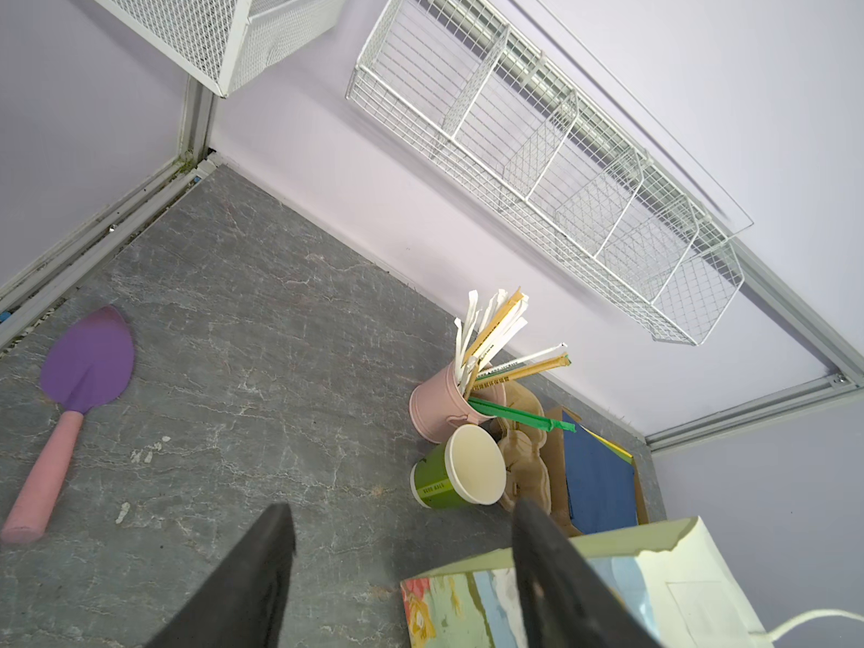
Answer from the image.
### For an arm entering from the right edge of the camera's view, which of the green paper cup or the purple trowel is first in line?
the green paper cup

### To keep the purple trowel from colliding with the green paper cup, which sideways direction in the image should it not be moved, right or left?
right

